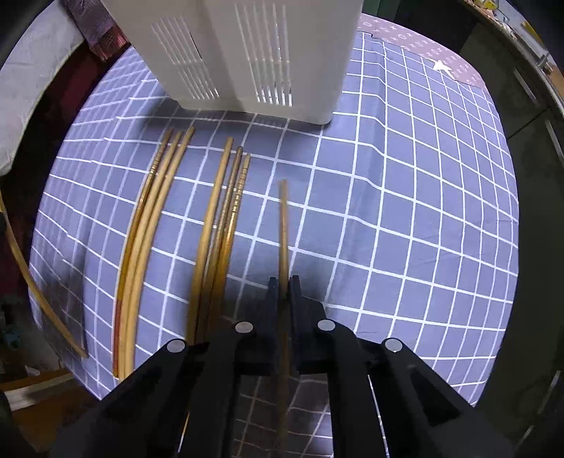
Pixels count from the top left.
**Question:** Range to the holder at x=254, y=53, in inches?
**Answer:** 3.4 inches

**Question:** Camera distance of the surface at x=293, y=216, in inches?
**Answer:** 5.4 inches

